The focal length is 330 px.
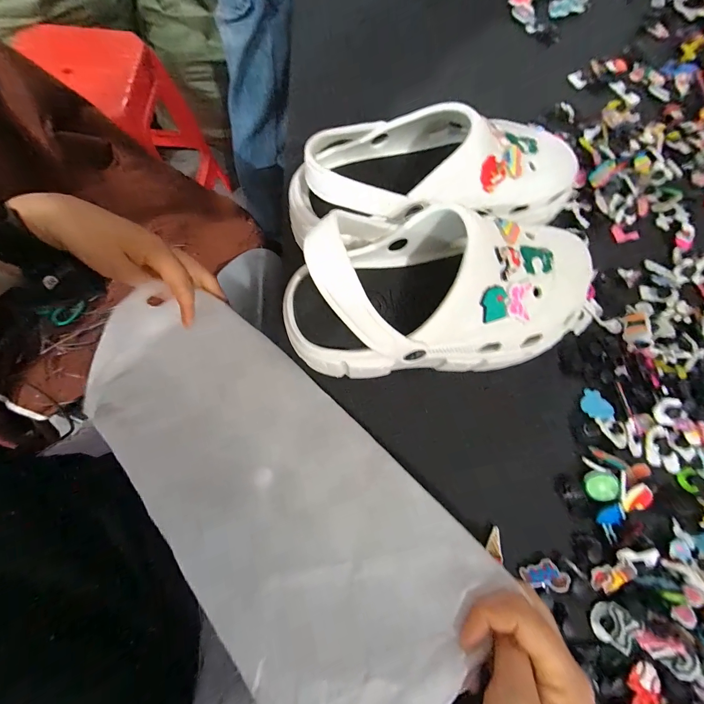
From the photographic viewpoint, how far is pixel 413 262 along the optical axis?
27.4cm

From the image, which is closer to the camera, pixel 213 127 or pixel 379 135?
pixel 379 135

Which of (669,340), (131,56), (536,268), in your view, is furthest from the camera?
(131,56)

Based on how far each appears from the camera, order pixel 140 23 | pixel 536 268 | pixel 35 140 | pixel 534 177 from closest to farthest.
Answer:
pixel 536 268 → pixel 534 177 → pixel 35 140 → pixel 140 23

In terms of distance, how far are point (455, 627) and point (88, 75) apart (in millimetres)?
1224

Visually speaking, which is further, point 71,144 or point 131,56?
point 131,56

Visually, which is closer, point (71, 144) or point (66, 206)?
point (66, 206)

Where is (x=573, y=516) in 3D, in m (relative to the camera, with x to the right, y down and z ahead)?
(0.181, 0.134, 0.273)

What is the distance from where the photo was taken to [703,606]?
25.2 centimetres

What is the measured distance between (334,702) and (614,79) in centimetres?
68.0

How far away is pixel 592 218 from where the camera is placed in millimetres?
364

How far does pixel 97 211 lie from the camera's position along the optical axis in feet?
0.969

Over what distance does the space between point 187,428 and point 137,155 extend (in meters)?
0.644

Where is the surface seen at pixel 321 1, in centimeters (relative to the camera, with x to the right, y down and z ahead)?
(-4.8, -55.4, 52.7)

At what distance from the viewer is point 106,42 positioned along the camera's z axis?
78.3cm

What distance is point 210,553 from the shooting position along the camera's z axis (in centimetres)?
23.4

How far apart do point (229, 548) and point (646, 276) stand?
1.488 ft

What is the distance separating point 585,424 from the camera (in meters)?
0.294

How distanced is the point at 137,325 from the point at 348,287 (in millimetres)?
242

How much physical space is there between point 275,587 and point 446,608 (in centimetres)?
11.0

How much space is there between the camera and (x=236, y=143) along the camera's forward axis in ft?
2.746

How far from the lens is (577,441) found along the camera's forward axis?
0.291 meters

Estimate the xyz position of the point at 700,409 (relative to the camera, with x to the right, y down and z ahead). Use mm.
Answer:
(300, 50, 288)
